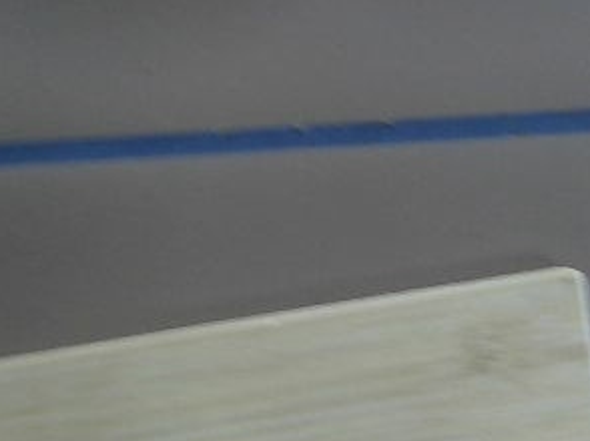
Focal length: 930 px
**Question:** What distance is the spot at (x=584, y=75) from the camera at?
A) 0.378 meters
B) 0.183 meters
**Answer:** A)

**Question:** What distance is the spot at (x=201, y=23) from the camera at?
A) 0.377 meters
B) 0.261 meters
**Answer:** A)

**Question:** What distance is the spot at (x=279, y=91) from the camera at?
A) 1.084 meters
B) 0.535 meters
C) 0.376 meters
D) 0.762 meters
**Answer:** C)

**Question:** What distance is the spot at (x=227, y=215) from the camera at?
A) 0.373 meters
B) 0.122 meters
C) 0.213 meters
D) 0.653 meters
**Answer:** A)

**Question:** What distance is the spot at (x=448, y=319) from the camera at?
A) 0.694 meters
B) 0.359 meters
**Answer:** B)

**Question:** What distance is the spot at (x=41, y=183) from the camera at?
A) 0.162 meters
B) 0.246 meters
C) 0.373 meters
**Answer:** C)

